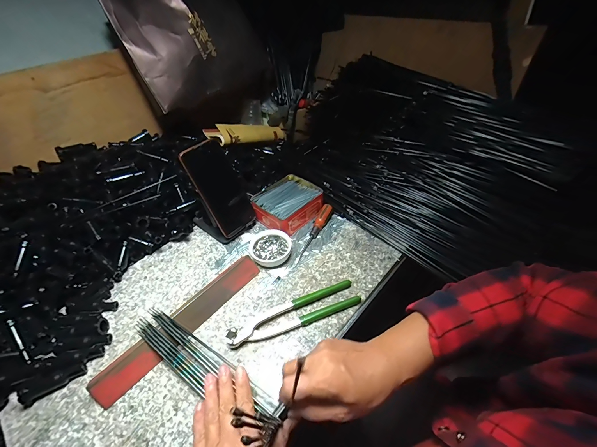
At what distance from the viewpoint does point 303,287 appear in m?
0.45

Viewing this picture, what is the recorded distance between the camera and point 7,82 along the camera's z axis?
47.2 centimetres

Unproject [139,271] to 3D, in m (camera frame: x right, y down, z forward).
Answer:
(-0.281, 0.085, 0.496)

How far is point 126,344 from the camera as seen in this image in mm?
400

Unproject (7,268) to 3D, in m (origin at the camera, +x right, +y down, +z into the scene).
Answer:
(-0.428, 0.066, 0.413)

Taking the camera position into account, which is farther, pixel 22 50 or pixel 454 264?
pixel 22 50

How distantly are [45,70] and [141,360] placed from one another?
0.53 m

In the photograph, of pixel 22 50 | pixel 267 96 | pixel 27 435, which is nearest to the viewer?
pixel 27 435

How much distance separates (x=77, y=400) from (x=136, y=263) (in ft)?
0.72

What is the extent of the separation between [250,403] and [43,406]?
26.6 cm

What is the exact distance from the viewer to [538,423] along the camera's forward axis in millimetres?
212

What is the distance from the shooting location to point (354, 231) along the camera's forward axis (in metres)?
0.54

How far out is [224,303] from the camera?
439mm

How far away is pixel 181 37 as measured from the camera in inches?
21.73

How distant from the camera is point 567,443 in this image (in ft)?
0.62

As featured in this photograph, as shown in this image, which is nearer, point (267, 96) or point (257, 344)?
point (257, 344)

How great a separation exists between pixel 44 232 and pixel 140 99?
344 millimetres

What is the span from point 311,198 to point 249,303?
232 millimetres

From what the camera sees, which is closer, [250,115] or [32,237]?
[32,237]

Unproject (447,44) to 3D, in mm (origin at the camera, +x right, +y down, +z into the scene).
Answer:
(340, -407, 639)

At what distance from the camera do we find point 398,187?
564mm

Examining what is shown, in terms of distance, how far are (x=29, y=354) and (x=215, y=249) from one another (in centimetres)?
28.4

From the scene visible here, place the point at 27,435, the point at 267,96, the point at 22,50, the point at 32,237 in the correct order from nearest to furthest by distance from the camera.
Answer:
1. the point at 27,435
2. the point at 32,237
3. the point at 22,50
4. the point at 267,96
